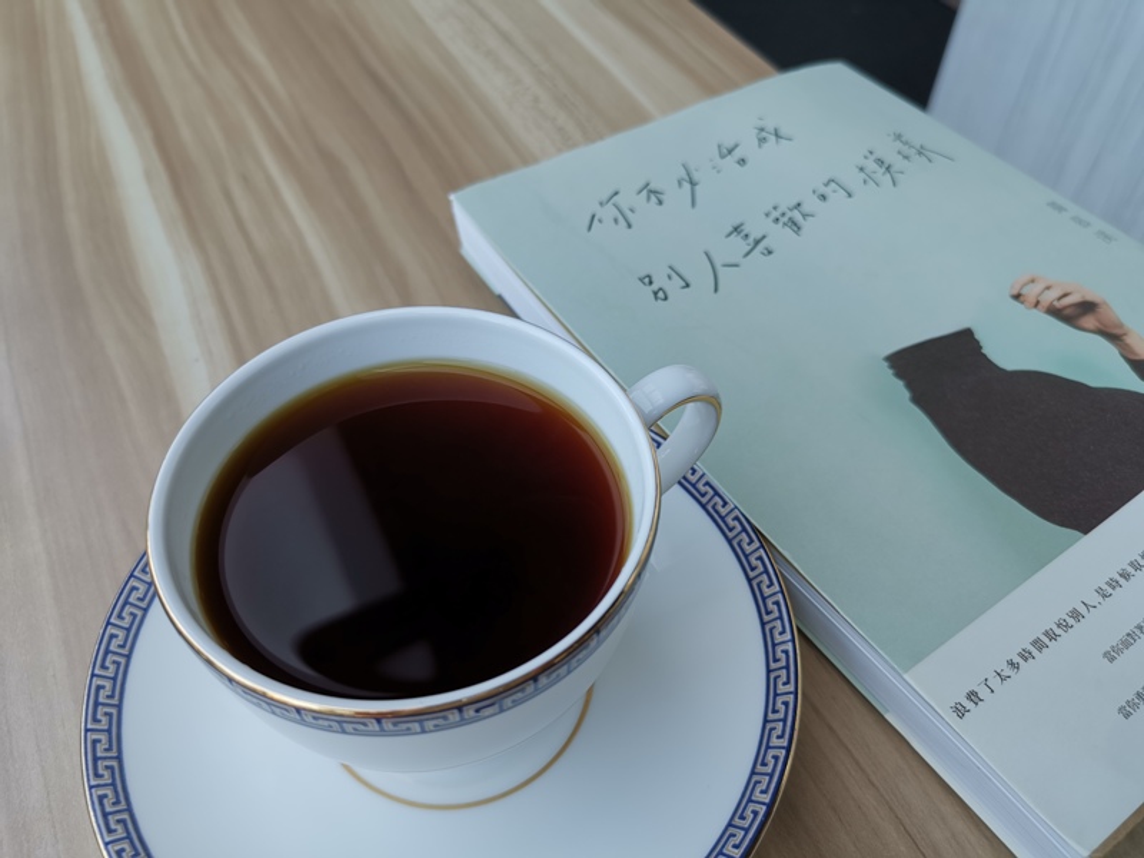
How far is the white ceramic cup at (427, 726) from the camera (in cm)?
15.5
